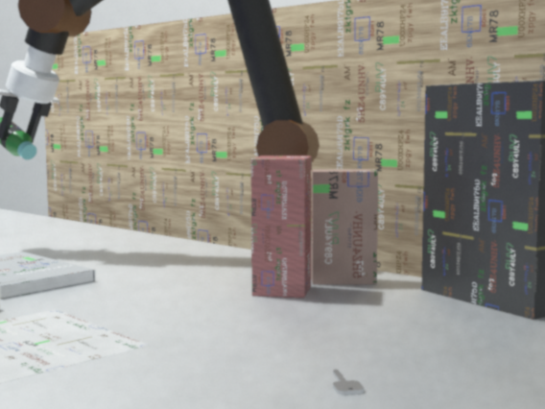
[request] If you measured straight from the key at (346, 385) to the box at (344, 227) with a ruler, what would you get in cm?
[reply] 43.1 cm
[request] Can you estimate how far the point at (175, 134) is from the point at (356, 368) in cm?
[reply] 109.8 cm
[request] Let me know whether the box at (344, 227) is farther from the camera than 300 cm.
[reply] No
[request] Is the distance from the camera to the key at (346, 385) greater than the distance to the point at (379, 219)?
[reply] No
